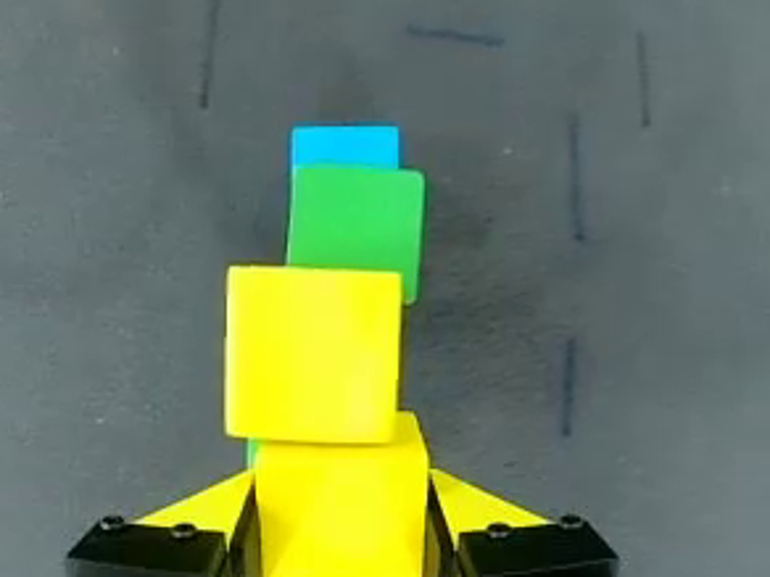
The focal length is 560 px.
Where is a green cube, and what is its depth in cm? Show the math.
Location: (354, 214)
Edge pixels: (291, 228), (420, 236)
Apparent size = sqrt((420 - 291)**2 + (236 - 228)**2) = 129 px
Actual size ~ 2.9 cm
Depth = focal length * actual size / apparent size = 560 * 2.9 / 129 = 12.6 cm
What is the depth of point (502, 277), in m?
0.184
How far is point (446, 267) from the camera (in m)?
0.183
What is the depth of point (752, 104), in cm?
18.8
